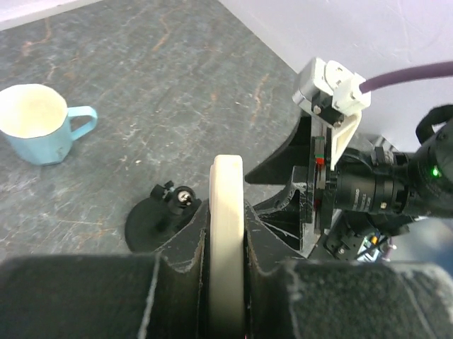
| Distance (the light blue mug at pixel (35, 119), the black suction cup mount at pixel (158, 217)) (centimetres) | 21.6 |
